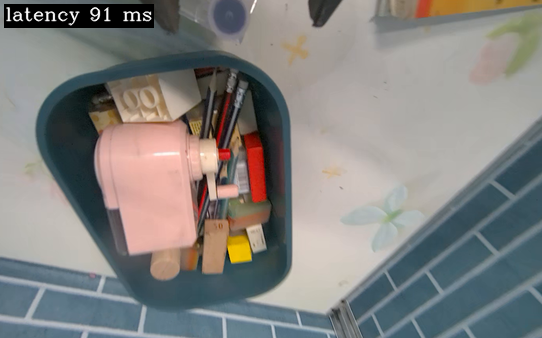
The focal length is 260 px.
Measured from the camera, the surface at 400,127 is 10.7 inches away.
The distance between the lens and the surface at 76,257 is 11.5 inches.
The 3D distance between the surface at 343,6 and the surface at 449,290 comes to 15.7 inches.
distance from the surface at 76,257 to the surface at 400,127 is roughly 14.9 inches
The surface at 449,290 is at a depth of 15.9 inches.
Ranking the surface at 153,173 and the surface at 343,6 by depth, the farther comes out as the surface at 343,6.
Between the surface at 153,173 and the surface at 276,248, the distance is 6.3 inches.
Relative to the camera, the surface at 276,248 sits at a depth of 11.2 inches.
